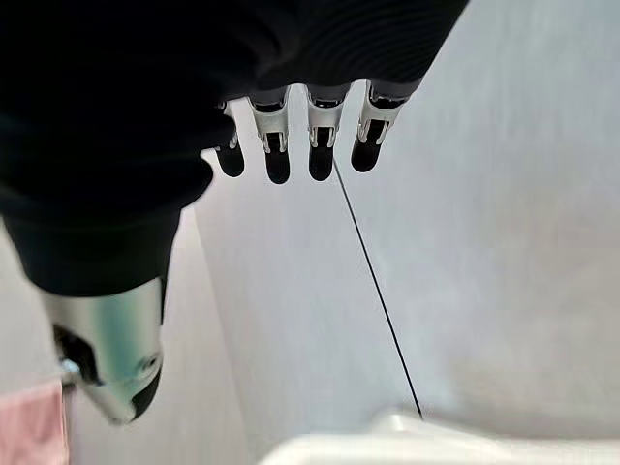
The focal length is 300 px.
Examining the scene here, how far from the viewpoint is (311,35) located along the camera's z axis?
6.7 cm

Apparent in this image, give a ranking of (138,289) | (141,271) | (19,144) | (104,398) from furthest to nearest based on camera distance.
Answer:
(104,398)
(138,289)
(141,271)
(19,144)

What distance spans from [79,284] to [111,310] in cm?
1.8

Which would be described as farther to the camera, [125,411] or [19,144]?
[125,411]

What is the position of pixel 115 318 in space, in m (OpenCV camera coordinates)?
(-0.053, 0.021, 0.092)

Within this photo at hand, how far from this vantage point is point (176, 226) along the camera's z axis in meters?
0.073

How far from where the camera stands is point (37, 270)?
6.5 centimetres

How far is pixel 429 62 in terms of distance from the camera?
0.082 meters

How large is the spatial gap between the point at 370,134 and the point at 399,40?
10.7cm

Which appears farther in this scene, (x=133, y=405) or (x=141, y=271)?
(x=133, y=405)

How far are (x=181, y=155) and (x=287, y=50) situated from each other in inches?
1.28

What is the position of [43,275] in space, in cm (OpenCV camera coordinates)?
(-5.4, 0.6, 6.6)

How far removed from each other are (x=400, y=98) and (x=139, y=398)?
15.4 centimetres

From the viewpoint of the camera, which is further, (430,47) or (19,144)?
(430,47)

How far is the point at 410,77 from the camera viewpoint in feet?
0.273

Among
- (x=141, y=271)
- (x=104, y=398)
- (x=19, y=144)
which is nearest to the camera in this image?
(x=19, y=144)

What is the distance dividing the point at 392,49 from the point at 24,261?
3.73 inches

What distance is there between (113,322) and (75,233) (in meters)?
0.052

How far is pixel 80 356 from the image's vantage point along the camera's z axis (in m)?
0.100

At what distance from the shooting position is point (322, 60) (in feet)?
0.240

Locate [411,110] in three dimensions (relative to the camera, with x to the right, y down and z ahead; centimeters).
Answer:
(17.6, -20.5, 46.6)

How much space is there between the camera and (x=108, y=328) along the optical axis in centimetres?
9.3

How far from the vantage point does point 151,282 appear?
3.43 inches
